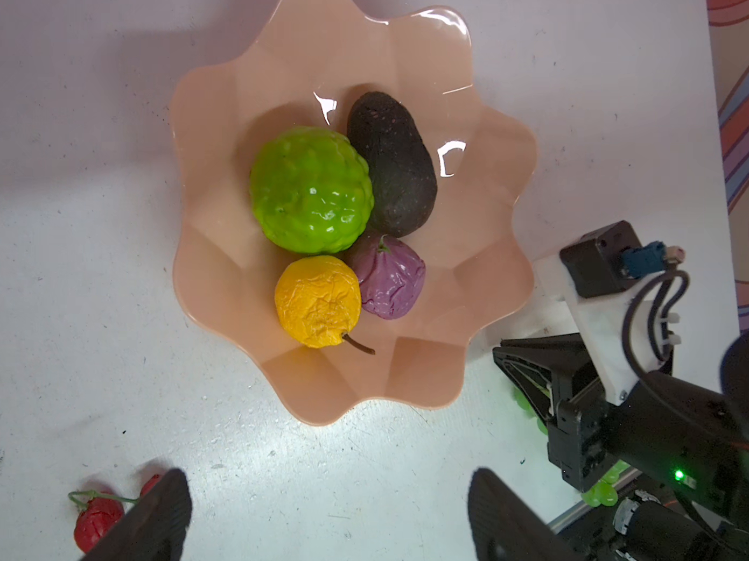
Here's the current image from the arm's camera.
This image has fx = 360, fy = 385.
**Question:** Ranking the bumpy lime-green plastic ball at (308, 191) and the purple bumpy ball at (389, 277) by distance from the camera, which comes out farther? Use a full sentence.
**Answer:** For the bumpy lime-green plastic ball at (308, 191) versus the purple bumpy ball at (389, 277), the deeper object is the purple bumpy ball.

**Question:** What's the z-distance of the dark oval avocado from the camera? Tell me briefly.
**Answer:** The dark oval avocado sits 0.23 m from the camera.

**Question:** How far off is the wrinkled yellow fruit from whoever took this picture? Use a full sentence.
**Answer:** Looking through the camera, the wrinkled yellow fruit is about 0.20 m away.

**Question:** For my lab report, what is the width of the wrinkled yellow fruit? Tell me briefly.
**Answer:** The width of the wrinkled yellow fruit is 0.05 m.

